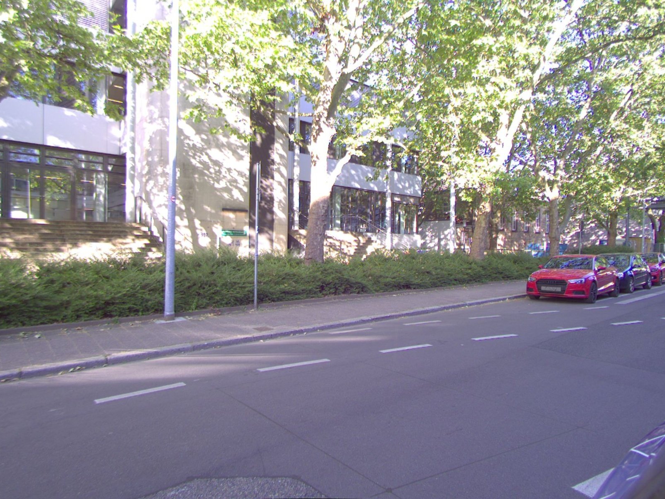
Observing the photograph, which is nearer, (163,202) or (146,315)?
(146,315)

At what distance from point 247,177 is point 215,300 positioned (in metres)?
10.4

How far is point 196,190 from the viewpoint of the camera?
16.7 m

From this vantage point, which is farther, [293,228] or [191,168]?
[293,228]

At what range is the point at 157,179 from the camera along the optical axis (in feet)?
53.0

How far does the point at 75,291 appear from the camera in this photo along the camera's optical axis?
7.33 m

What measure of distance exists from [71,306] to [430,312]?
7.69m

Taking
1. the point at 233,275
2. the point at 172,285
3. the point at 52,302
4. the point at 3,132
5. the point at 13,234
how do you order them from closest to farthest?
the point at 52,302 → the point at 172,285 → the point at 233,275 → the point at 13,234 → the point at 3,132

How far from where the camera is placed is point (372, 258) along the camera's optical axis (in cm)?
1418

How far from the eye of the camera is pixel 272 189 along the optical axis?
757 inches

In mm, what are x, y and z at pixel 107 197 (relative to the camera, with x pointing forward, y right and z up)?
(19604, -11018, 2423)

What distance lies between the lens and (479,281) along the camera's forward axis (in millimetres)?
16103

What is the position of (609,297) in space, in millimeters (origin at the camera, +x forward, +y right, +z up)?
(13429, 8691, -1447)

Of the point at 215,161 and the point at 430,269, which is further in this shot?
the point at 215,161

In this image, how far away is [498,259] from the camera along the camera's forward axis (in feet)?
58.6

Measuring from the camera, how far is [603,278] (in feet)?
42.7

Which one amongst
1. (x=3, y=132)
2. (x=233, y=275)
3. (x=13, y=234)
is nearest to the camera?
(x=233, y=275)

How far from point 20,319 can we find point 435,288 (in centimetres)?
1147

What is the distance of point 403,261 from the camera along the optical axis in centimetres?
1519

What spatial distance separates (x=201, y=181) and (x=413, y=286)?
947cm

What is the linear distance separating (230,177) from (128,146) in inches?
164

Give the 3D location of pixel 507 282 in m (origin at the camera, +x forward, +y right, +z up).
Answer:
(16.84, 6.95, -1.28)

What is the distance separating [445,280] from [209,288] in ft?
29.0
